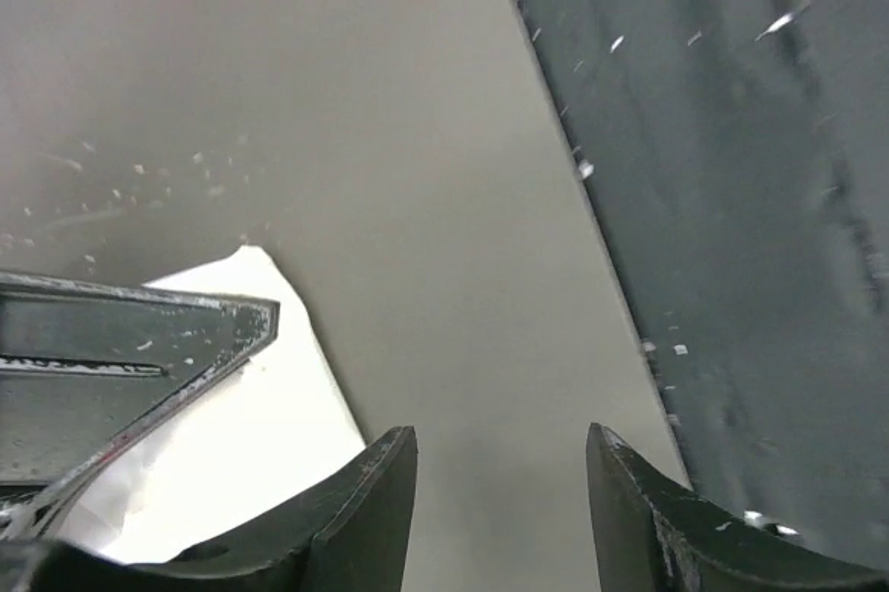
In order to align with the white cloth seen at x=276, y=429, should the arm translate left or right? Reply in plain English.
The white cloth seen at x=276, y=429 is positioned to the gripper's left.
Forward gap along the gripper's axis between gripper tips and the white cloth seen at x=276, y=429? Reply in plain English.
Only counting the approach direction, the white cloth seen at x=276, y=429 is forward of the fingertip plane by 0.036 metres.
